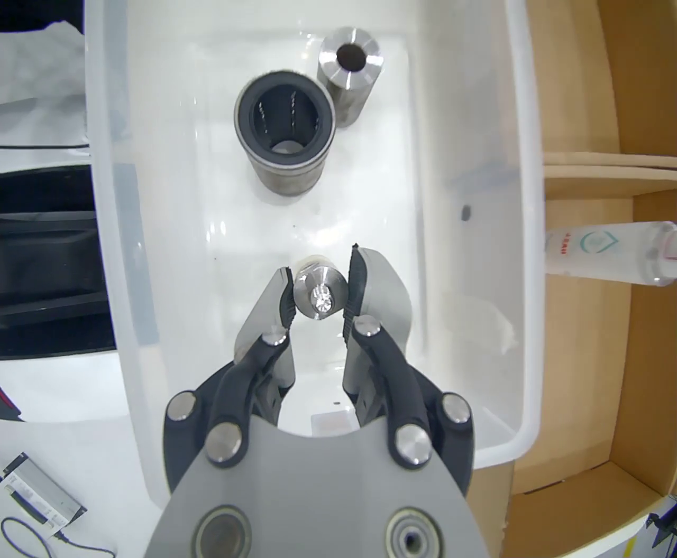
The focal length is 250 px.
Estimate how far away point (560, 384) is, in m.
0.235
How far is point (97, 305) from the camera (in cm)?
49.2
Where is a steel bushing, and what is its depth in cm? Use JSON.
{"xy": [285, 117], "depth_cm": 15.6}
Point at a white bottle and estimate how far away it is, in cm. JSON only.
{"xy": [588, 250], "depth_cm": 16.0}
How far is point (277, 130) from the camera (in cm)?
17.0
